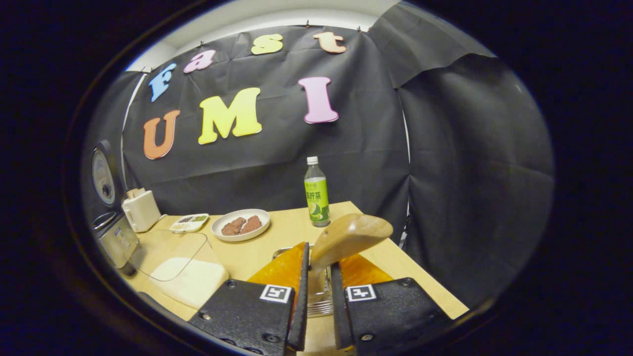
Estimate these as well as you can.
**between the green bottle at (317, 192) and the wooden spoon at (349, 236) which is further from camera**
The green bottle

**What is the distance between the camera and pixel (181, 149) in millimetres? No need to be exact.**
587 millimetres

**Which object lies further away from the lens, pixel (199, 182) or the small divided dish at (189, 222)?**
Pixel (199, 182)

